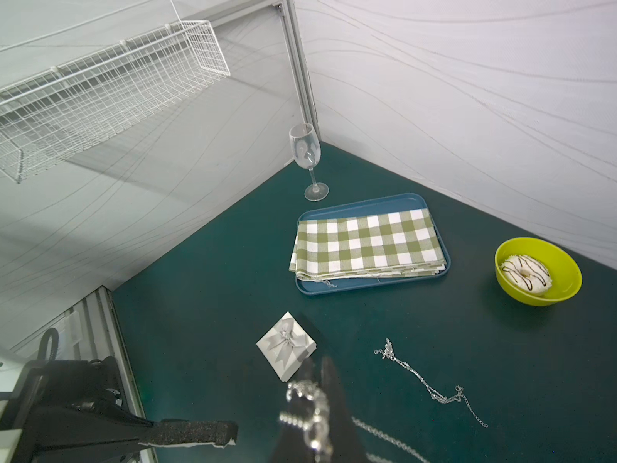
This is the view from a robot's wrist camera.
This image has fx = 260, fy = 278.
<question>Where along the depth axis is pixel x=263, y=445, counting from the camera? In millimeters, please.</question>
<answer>390 mm.</answer>
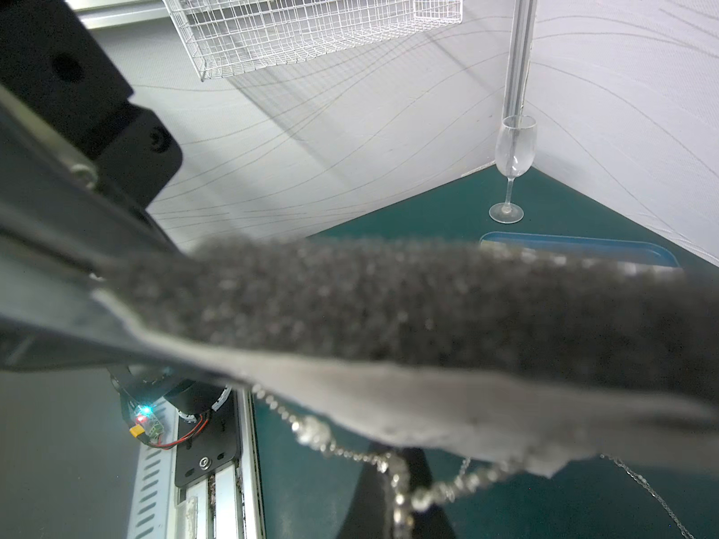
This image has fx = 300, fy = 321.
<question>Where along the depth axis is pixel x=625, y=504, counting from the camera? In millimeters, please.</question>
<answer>278 mm.</answer>
